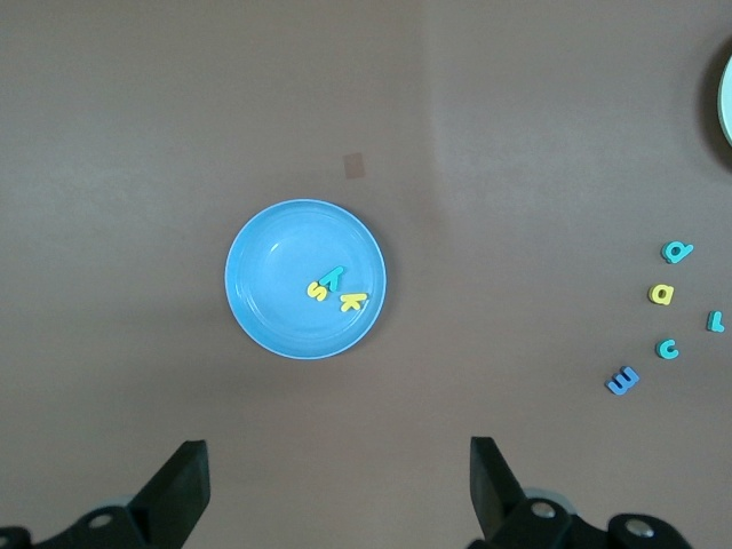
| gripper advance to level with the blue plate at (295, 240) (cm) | 39.8 |
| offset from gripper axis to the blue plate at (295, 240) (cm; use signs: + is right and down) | -8.3, -7.6 |
